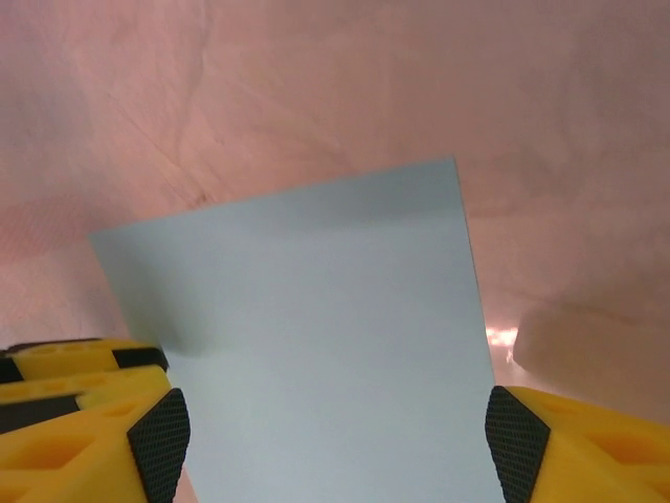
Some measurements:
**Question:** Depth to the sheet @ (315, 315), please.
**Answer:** roughly 13.5 cm

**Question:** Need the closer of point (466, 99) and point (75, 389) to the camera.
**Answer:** point (466, 99)

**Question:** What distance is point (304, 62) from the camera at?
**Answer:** roughly 10.5 cm

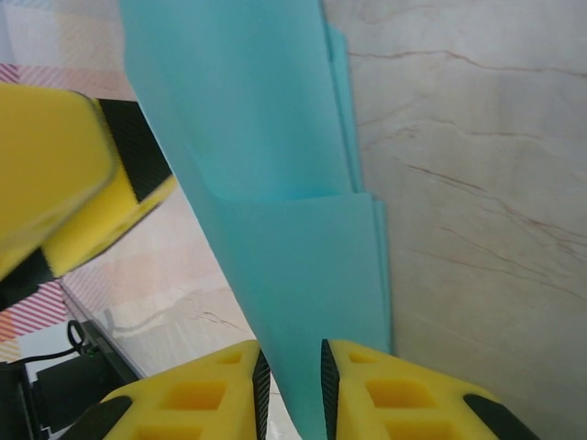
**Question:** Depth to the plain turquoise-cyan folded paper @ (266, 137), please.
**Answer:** roughly 10.2 cm

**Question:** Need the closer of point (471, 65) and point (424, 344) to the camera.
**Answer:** point (471, 65)

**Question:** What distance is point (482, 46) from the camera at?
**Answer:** roughly 6.7 cm

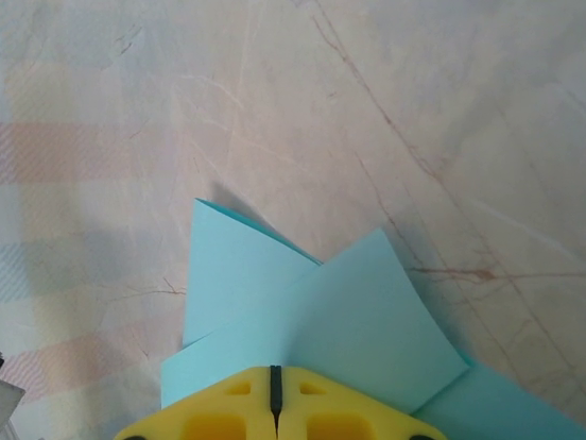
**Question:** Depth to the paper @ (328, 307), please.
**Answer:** roughly 8.2 cm

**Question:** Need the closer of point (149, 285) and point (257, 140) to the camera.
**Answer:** point (257, 140)

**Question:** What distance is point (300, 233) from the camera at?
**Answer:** roughly 8.7 cm

